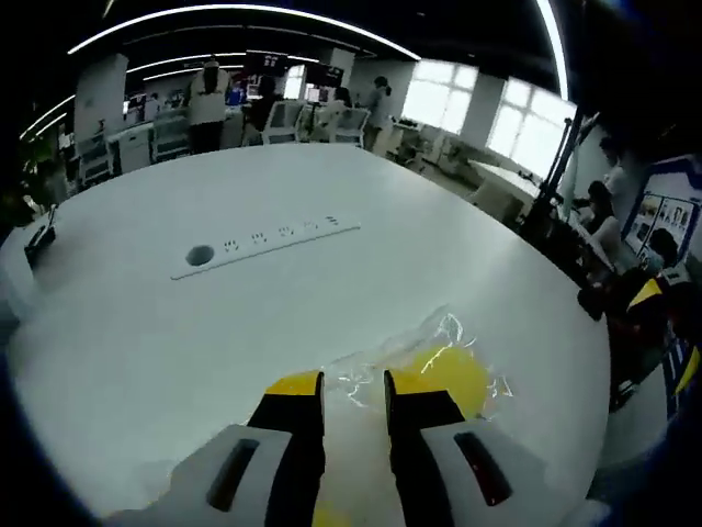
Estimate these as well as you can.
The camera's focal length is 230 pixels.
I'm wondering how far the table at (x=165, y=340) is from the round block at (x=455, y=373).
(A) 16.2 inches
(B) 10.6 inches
B
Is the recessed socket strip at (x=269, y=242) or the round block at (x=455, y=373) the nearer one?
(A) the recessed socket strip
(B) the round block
B
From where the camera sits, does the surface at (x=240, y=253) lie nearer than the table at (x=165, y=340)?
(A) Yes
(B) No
B
